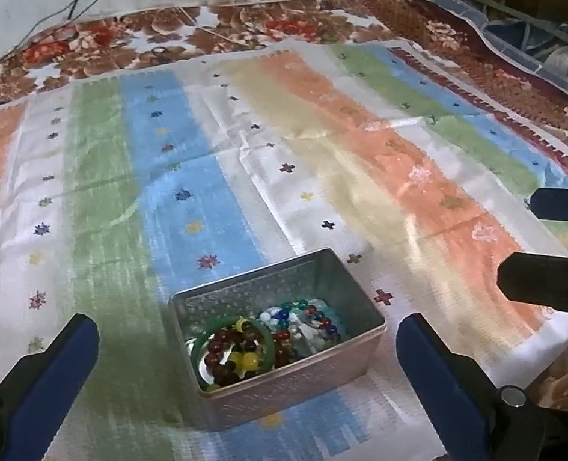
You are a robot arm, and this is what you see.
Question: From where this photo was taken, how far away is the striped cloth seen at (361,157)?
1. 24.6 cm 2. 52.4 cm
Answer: 2

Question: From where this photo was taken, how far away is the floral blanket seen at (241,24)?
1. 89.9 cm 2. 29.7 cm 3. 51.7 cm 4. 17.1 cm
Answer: 1

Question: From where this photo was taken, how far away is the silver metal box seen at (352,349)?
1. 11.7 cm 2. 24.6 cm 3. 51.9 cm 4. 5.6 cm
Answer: 2

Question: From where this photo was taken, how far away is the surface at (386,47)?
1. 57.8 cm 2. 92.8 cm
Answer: 2

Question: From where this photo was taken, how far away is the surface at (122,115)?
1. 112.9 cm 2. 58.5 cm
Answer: 2

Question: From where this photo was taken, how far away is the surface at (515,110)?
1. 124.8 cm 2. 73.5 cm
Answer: 2

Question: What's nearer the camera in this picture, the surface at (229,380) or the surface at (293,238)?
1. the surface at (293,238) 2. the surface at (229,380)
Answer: 2

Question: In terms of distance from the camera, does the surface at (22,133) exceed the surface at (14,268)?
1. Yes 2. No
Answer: 1

